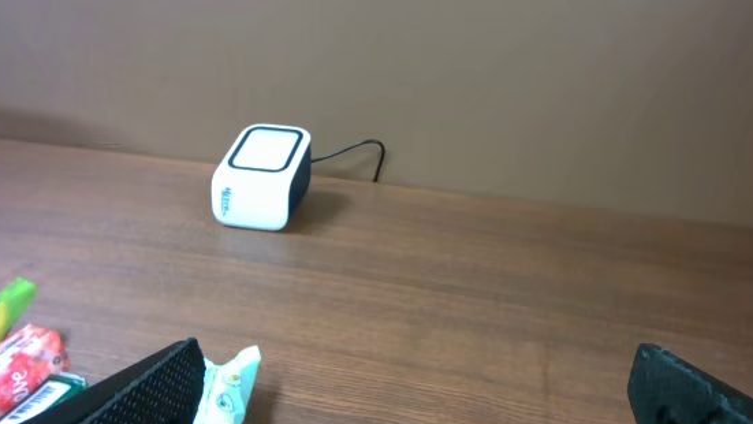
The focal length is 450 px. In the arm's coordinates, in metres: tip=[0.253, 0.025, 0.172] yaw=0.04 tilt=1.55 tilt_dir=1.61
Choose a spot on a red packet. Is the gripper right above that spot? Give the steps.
Red packet: at (28, 357)
Where the gripper would land: below the image
Gap right in the image ≈ -0.217 m
Gap up in the image ≈ 0.120 m
Image right, in the arm's axes = (cos(yaw), sin(yaw)) = (cos(0.04), sin(0.04)) = (0.999, 0.040)
Image up, in the arm's axes = (-sin(yaw), cos(yaw)) = (-0.040, 0.999)
Move = gap right * image right + gap up * image up = -0.217 * (0.999, 0.040) + 0.120 * (-0.040, 0.999) = (-0.222, 0.111) m
New position = tip + move = (0.253, 0.025) + (-0.222, 0.111) = (0.031, 0.136) m
Distance to move = sqrt((-0.222)^2 + 0.111^2) = 0.248 m
Lined up (within 0.02 m)? 0.248 >= 0.02, so no
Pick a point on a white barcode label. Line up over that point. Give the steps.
White barcode label: at (45, 395)
Where the gripper would land: below the image
Gap right in the image ≈ -0.203 m
Gap up in the image ≈ 0.108 m
Image right, in the arm's axes = (cos(yaw), sin(yaw)) = (cos(0.04), sin(0.04)) = (0.999, 0.040)
Image up, in the arm's axes = (-sin(yaw), cos(yaw)) = (-0.040, 0.999)
Move = gap right * image right + gap up * image up = -0.203 * (0.999, 0.040) + 0.108 * (-0.040, 0.999) = (-0.207, 0.100) m
New position = tip + move = (0.253, 0.025) + (-0.207, 0.100) = (0.046, 0.125) m
Distance to move = sqrt((-0.207)^2 + 0.100^2) = 0.230 m
Lined up before the move (within 0.02 m)? 0.230 >= 0.02, so no
